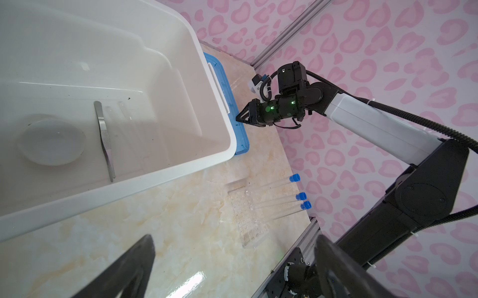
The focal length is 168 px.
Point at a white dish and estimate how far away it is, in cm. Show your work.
Pixel: (51, 139)
Opposite edges: (44, 165), (59, 120)
Size in the image = sqrt((59 - 44)**2 + (165 - 120)**2) = 47 px
True size ~ 6.3 cm
Distance from the camera = focal length * true size / size in the image = 168 * 6.3 / 47 = 22.5 cm
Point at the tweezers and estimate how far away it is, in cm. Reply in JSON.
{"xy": [104, 139], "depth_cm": 28.6}
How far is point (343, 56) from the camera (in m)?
0.615
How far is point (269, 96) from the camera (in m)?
0.503
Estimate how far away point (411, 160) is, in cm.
28.3
